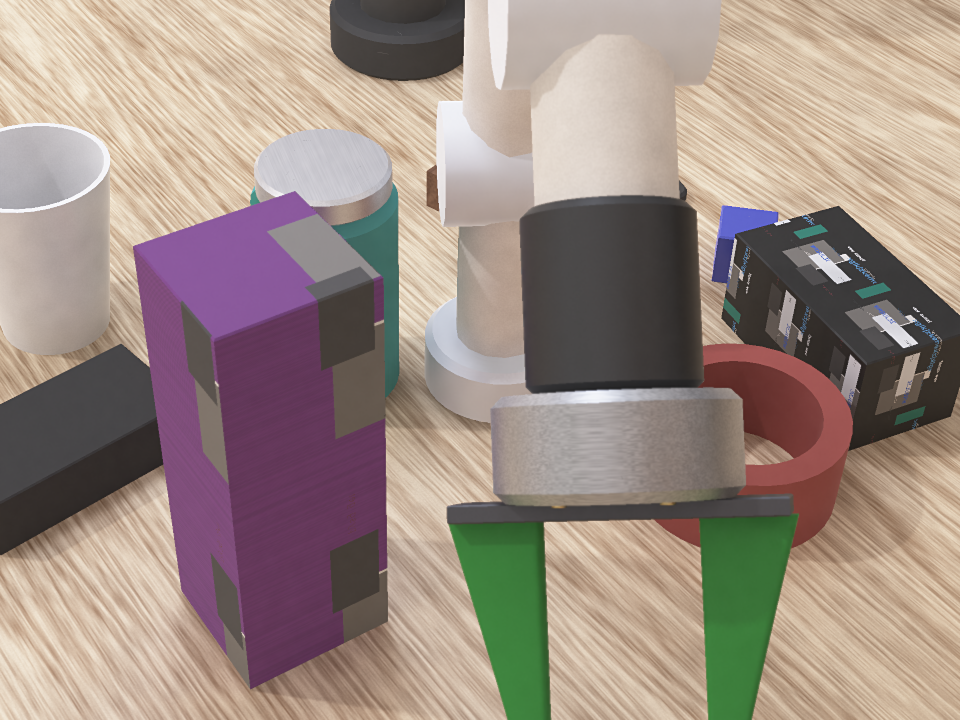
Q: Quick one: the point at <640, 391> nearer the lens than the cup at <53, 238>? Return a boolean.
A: True
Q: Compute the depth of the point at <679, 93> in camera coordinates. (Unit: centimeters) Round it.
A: 109 cm from the camera.
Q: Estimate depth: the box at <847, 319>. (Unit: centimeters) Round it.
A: About 81 cm from the camera.
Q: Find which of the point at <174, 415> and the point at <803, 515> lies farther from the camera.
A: Looks like the point at <803, 515>.
